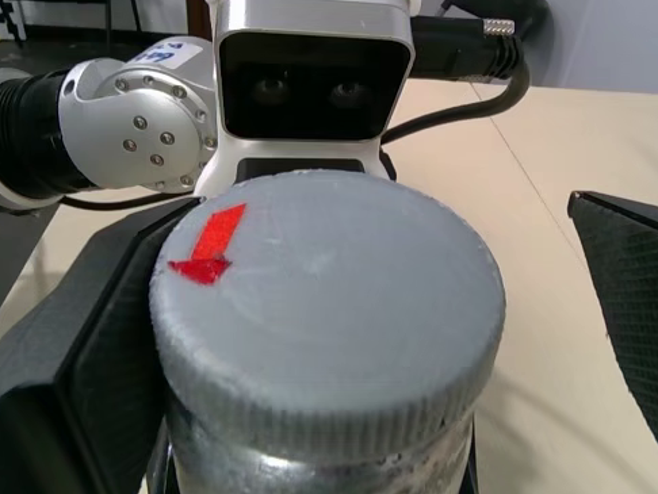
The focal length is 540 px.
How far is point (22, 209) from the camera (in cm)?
24.7
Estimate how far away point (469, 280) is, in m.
0.07
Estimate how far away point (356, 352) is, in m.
0.06
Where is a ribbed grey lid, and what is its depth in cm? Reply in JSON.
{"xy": [345, 334], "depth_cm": 6.2}
